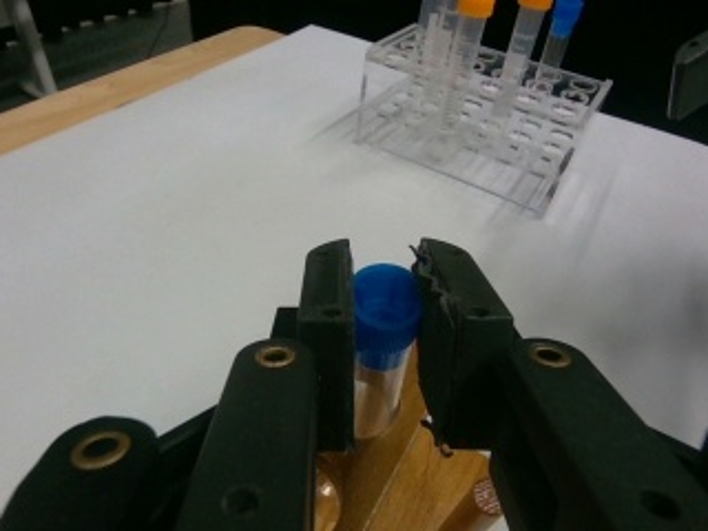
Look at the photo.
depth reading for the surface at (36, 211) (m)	0.288
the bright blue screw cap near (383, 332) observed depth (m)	0.077
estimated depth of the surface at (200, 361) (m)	0.225
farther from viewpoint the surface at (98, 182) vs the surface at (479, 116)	surface at (479, 116)
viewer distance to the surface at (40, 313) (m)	0.235
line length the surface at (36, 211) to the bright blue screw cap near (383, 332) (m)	0.295
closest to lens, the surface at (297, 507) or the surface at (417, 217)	surface at (297, 507)
